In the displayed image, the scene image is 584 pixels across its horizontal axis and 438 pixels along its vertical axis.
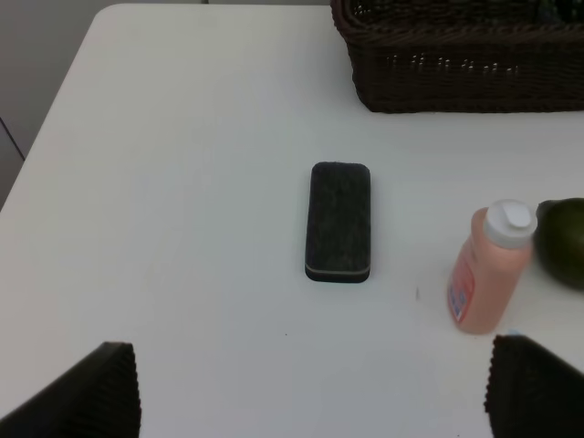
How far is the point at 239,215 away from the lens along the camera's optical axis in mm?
469

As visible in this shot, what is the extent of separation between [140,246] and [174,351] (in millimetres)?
100

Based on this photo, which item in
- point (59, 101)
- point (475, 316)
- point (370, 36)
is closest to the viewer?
point (475, 316)

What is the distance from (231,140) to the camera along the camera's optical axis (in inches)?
20.59

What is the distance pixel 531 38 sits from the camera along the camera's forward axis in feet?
1.481

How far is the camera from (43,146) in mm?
530

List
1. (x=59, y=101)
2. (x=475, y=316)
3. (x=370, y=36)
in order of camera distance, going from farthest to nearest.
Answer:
(x=59, y=101)
(x=370, y=36)
(x=475, y=316)

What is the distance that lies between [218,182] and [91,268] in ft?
0.421

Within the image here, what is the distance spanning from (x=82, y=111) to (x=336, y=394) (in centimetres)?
37.3

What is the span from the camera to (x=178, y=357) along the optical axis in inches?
15.60

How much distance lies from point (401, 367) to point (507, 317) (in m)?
0.089

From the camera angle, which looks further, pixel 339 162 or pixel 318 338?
pixel 339 162

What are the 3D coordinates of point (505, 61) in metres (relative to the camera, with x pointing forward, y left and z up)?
(0.478, -0.183, 0.133)

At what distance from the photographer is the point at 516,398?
102 millimetres

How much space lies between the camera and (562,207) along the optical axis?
16.33 inches

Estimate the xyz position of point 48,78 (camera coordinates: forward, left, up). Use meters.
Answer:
(0.768, 0.333, 0.191)

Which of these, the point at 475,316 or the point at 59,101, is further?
the point at 59,101

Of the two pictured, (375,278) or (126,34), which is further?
(126,34)

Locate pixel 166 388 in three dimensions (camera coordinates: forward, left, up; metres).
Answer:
(0.383, 0.086, -0.117)

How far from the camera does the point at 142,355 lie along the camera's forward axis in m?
0.398

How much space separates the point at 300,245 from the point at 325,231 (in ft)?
0.086

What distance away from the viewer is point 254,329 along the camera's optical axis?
15.98 inches

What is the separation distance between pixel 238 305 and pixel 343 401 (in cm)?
10.4
